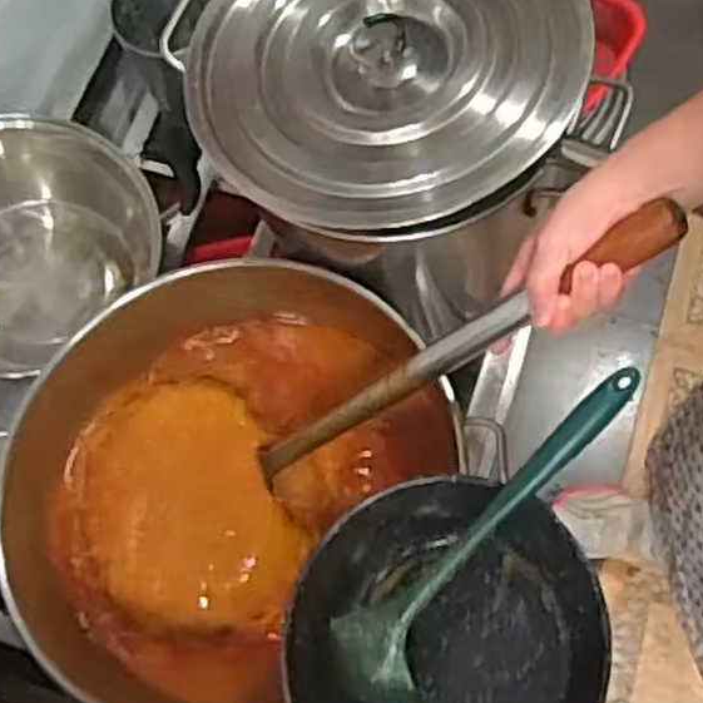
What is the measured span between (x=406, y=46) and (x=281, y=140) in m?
0.127

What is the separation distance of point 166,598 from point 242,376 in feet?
0.645

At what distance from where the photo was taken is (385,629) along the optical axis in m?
0.614

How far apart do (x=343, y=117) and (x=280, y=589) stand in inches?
15.10

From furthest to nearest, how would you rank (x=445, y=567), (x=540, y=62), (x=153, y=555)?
(x=153, y=555) > (x=540, y=62) > (x=445, y=567)

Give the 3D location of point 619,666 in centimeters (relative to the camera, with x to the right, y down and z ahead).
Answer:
(36.5, 42.5, 128.3)

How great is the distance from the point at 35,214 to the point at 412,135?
521mm

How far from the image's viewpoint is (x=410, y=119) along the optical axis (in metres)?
0.682

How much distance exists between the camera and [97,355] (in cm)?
86.9

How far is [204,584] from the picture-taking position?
792 mm

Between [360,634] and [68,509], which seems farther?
[68,509]

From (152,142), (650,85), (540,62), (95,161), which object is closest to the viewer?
(540,62)

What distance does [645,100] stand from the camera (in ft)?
4.676

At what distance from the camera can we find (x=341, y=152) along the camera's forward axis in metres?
0.689

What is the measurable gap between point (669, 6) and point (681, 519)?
1020 mm

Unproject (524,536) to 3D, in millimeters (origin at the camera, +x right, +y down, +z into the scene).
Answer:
(124, 132, 677)

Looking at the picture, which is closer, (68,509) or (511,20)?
(511,20)

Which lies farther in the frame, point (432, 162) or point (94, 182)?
point (94, 182)

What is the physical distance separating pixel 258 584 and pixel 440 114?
40.2 cm

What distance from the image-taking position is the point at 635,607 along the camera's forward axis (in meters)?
1.294

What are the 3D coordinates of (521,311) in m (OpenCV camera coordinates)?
(0.113, -0.027, 0.616)

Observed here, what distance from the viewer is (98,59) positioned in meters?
1.141

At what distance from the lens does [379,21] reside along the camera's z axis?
2.341 feet
